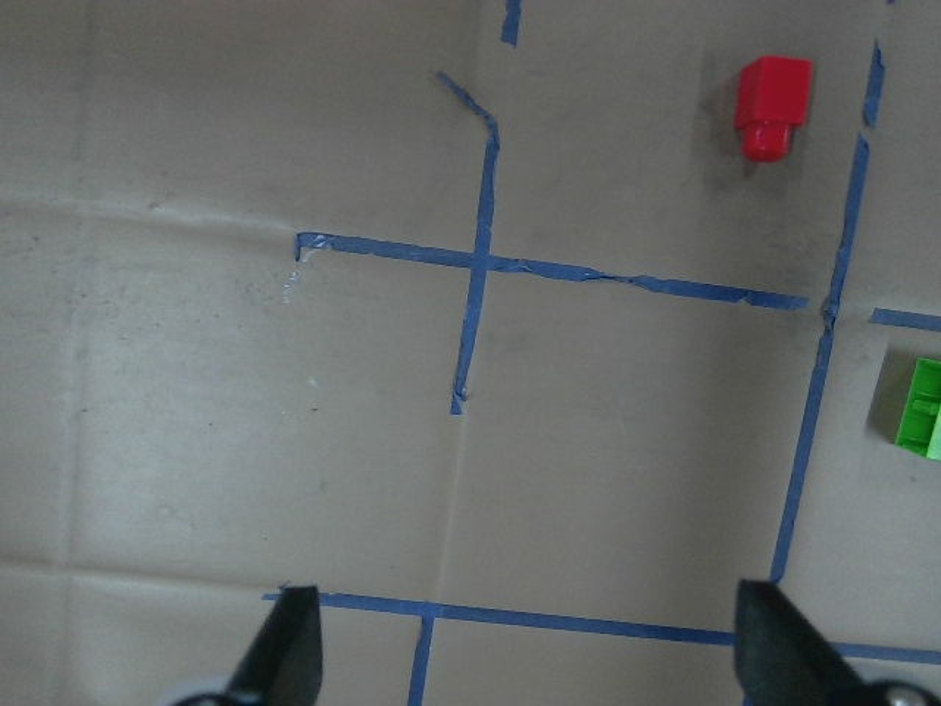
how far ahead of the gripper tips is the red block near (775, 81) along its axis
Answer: Along the gripper's pointing direction, the red block near (775, 81) lies ahead of the fingertips by 266 mm.
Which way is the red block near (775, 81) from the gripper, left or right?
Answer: To bring the tool in line with the red block near (775, 81), nudge it right.
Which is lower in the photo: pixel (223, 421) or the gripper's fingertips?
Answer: In the photo, the gripper's fingertips appear lower than pixel (223, 421).
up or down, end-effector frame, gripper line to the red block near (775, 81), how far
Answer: In gripper coordinates, the vertical delta from the gripper's pointing axis to the red block near (775, 81) is 190 mm up.
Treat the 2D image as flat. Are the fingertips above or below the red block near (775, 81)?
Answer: In the 2D image, the fingertips are below the red block near (775, 81).
